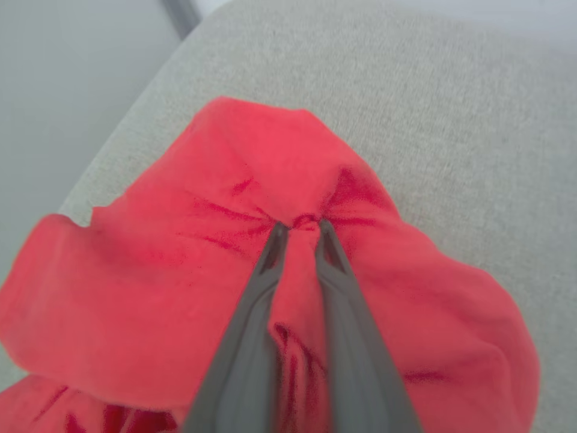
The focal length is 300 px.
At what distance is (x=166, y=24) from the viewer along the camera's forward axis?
0.55 meters

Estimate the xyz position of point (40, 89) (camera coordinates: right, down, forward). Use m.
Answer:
(-0.356, -0.182, 0.430)

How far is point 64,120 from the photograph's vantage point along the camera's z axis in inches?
18.71

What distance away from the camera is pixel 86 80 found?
1.569 ft

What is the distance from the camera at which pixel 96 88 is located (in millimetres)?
497

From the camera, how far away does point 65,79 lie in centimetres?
45.2

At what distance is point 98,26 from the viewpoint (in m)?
0.46

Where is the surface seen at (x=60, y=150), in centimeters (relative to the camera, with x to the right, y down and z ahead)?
(-36.6, -10.7, 48.8)

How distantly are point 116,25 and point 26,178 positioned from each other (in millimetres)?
279

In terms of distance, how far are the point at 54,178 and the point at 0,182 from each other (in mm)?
71

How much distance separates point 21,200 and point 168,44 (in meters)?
0.37

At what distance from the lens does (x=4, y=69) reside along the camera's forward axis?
383mm

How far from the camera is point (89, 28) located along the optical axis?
0.45 meters
